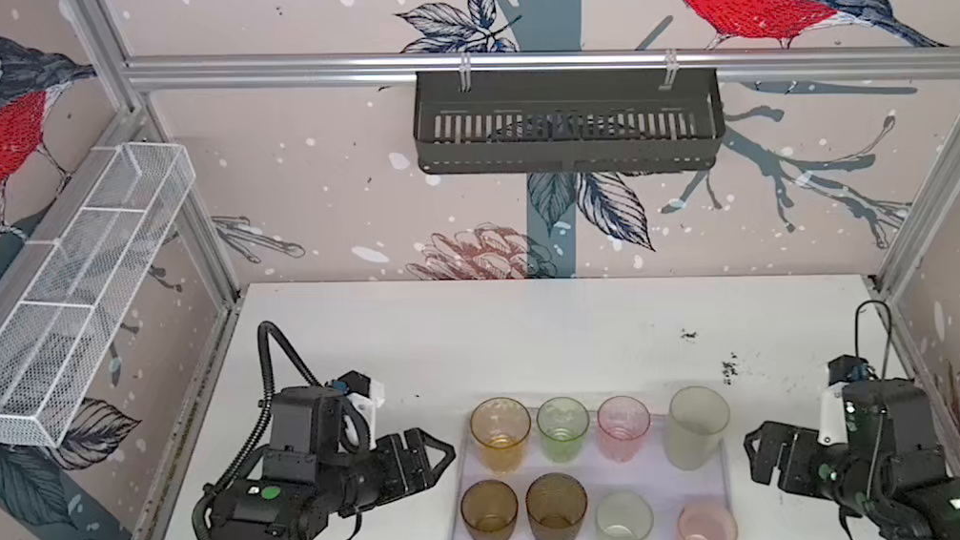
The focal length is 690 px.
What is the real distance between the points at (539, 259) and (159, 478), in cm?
70.5
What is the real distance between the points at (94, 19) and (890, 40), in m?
1.040
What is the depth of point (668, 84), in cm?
93.9
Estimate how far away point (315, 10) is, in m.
0.907
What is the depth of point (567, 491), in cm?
87.3
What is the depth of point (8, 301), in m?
0.718
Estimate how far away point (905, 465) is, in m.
0.574
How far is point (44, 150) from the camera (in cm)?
82.5
